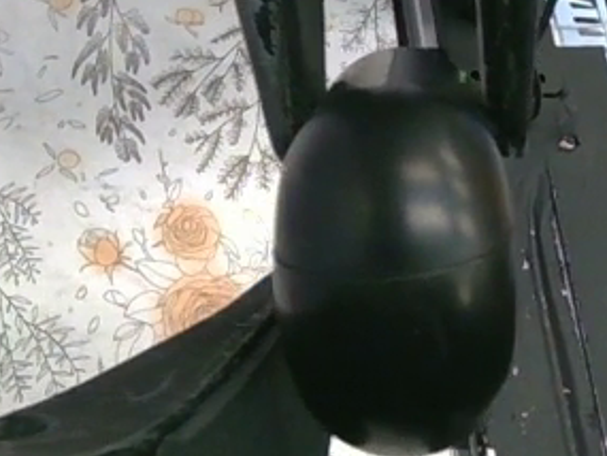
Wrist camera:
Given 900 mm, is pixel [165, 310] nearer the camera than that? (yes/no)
yes
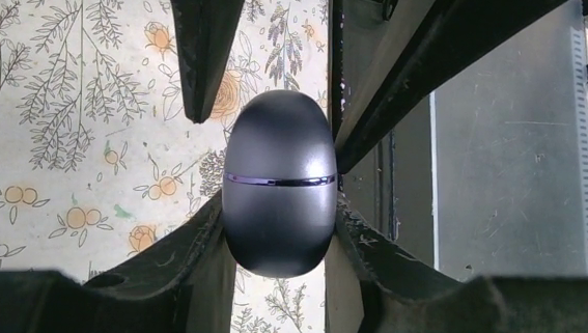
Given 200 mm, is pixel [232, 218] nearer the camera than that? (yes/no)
yes
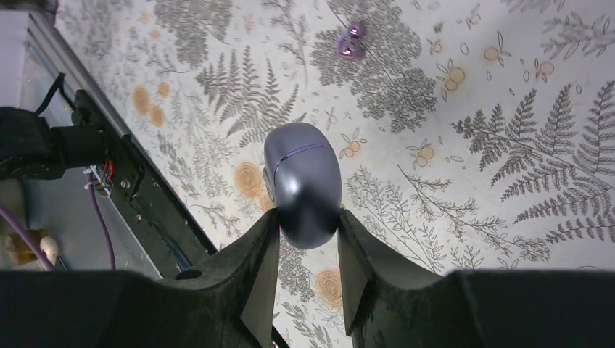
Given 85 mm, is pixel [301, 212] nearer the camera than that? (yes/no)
no
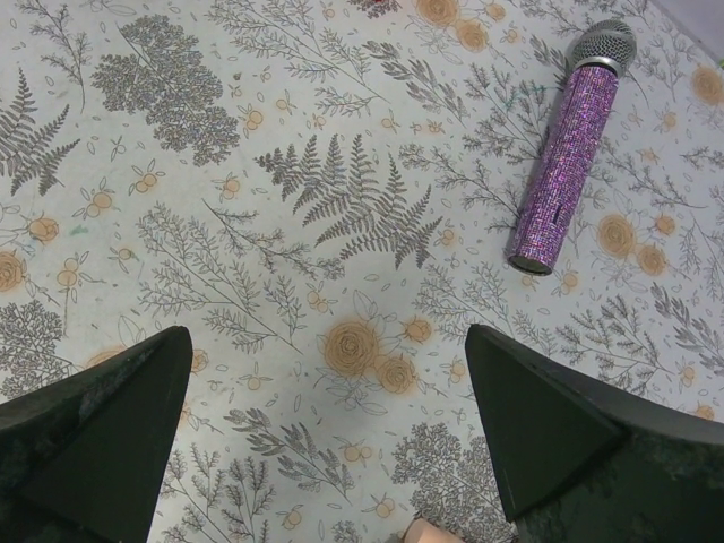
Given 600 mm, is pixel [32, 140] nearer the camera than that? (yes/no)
yes
